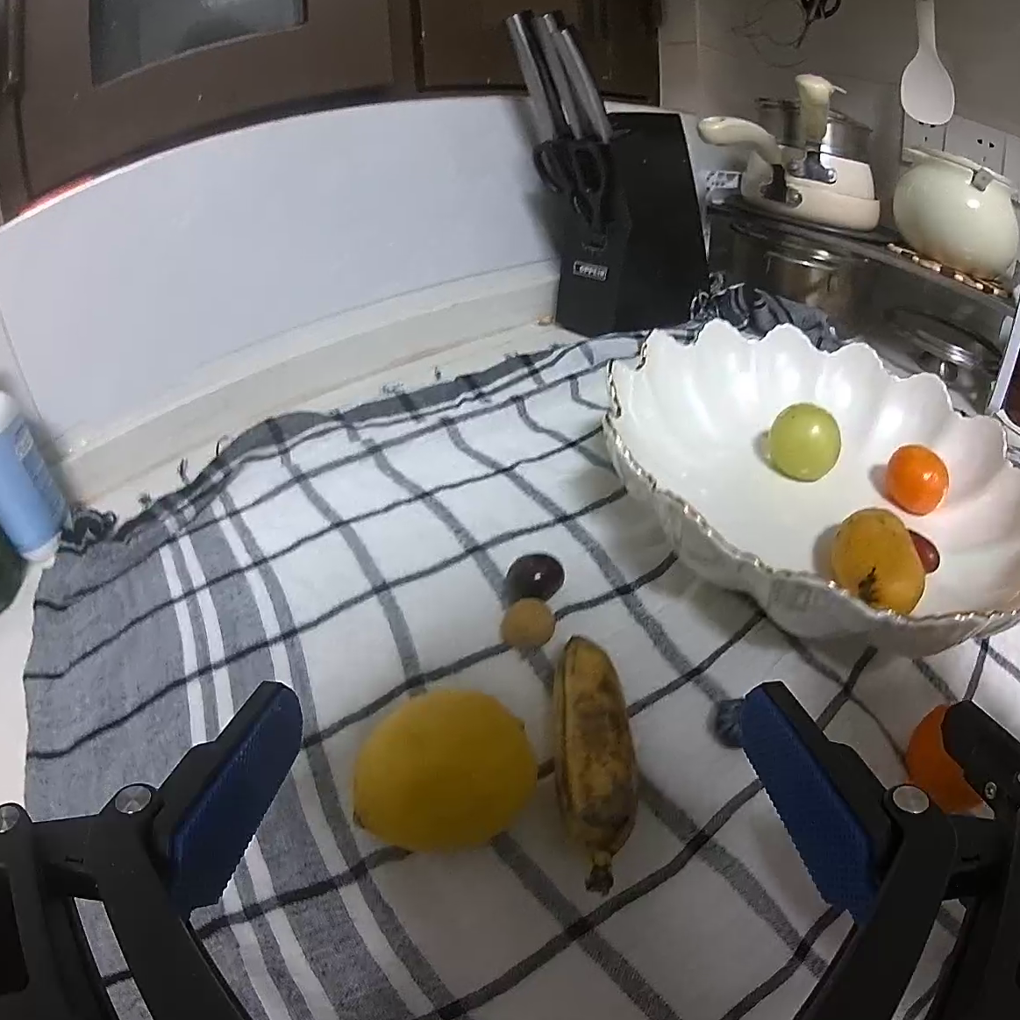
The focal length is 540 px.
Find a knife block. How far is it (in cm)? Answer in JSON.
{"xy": [637, 274], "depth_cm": 45.6}
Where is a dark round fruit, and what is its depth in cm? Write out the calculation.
Pixel: (534, 575)
Endpoints: (506, 579), (563, 575)
Apparent size = sqrt((563 - 506)**2 + (579 - 575)**2) = 57 px
Actual size ~ 2.7 cm
Distance = focal length * actual size / apparent size = 540 * 2.7 / 57 = 25.6 cm
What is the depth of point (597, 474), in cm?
33.5
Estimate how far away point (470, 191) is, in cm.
43.5
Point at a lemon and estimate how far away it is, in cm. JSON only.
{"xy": [446, 773], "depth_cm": 14.8}
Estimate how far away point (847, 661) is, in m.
0.218
